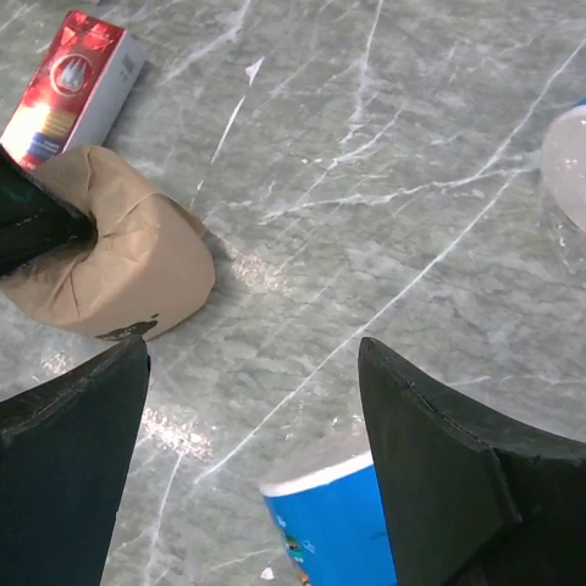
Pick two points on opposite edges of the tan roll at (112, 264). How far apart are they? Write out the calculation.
Real span ~ 10.0 cm
Edges: (90, 334), (141, 175)
Span in pixels = sqrt((141 - 90)**2 + (334 - 175)**2) = 167 px
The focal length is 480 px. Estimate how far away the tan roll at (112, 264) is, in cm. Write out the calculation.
Depth = focal length * real span / span in pixels = 480 * 10.0 / 167 = 28.7 cm
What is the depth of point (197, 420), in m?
0.359
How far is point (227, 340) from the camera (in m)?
0.364
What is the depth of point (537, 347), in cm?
33.5
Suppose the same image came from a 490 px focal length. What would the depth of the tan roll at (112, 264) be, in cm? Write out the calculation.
Depth = focal length * real span / span in pixels = 490 * 10.0 / 167 = 29.3 cm
